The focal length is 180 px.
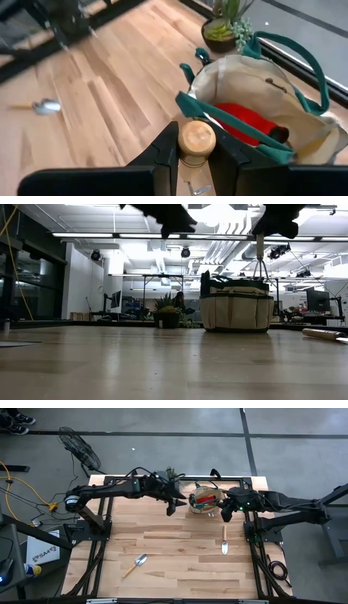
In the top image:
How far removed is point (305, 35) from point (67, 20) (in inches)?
69.26

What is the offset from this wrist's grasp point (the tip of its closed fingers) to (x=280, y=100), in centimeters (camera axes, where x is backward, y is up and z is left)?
(-15.2, 1.5, -14.3)

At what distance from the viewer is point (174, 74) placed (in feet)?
1.496

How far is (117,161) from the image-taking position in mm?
365

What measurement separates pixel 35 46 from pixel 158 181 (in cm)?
77.2

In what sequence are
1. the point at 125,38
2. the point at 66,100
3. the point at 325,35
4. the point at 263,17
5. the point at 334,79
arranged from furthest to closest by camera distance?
the point at 263,17
the point at 325,35
the point at 125,38
the point at 66,100
the point at 334,79

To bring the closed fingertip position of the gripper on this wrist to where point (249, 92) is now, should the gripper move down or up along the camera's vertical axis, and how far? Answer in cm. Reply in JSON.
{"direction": "up", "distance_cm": 2.8}

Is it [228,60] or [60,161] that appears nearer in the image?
[228,60]

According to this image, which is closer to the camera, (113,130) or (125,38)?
(113,130)

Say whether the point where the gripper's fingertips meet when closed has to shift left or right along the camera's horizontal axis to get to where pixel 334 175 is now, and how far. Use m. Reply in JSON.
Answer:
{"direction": "right", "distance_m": 0.022}

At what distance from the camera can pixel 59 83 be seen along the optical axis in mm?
522

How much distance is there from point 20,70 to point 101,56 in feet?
0.951

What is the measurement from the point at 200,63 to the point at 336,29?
170.0cm

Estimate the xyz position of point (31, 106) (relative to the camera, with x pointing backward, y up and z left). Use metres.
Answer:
(-0.486, -0.023, 0.406)

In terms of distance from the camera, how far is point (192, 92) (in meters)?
0.253

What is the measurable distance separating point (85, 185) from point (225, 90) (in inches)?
11.10

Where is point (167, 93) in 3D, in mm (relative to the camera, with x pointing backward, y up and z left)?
(-429, 12, 26)

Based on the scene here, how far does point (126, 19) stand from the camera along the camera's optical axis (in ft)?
2.053

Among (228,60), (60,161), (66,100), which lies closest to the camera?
(228,60)

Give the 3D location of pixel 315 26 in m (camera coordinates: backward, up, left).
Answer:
(-1.535, 0.630, -1.205)

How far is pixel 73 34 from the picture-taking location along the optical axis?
1.967ft

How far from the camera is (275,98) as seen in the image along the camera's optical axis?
0.869 feet

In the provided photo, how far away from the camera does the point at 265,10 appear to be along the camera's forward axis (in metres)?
1.767

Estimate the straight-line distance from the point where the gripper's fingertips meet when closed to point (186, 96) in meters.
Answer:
0.127

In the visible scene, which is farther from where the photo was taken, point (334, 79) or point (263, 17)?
point (263, 17)

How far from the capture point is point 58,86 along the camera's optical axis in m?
0.517
